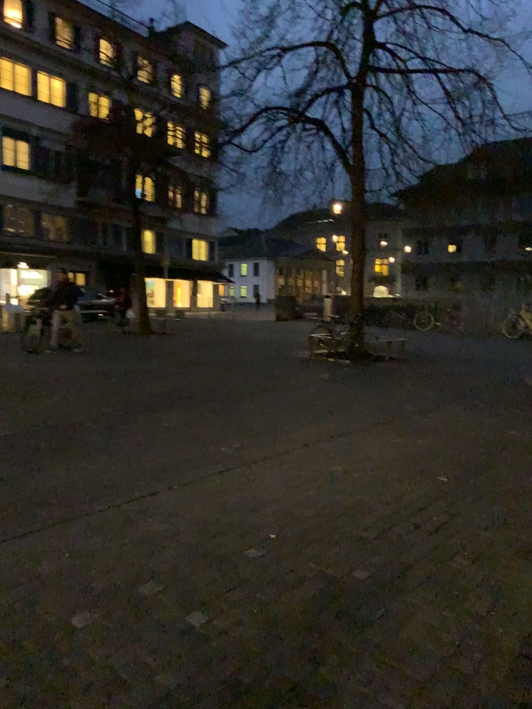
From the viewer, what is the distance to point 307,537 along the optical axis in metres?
3.20

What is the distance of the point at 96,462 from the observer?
14.5 feet

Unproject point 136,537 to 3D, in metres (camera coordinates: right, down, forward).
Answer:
(-0.68, 1.01, 3.11)

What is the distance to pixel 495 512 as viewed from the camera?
366 centimetres

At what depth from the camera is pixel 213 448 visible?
16.4 feet

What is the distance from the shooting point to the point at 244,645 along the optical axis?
219 cm

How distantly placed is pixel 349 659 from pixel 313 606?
1.20ft

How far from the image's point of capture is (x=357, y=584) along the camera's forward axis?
8.84 feet

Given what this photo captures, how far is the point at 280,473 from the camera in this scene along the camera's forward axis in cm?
437

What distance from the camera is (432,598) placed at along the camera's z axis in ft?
8.48

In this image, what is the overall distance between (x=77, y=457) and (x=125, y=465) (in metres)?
0.43

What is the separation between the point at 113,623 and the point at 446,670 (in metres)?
1.26

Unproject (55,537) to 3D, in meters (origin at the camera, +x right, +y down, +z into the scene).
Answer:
(-1.10, 1.00, 3.08)

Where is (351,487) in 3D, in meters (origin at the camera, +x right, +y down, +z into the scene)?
(0.61, 0.98, 4.09)

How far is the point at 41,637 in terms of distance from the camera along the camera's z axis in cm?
220

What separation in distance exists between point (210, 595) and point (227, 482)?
1.59 m
